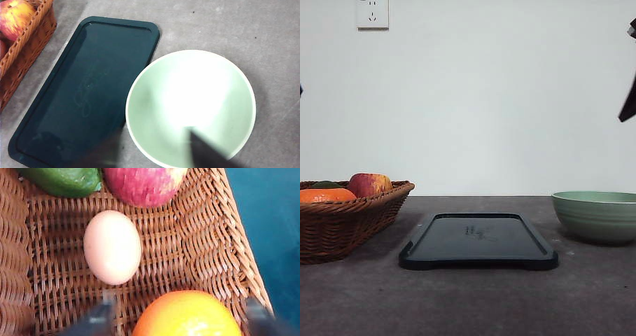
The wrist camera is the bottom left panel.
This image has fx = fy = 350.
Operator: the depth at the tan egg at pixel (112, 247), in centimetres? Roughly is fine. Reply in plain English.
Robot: In camera coordinates, the tan egg at pixel (112, 247) has a depth of 26 cm.
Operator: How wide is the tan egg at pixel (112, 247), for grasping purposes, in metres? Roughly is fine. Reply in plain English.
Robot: Edge to edge, the tan egg at pixel (112, 247) spans 0.04 m.
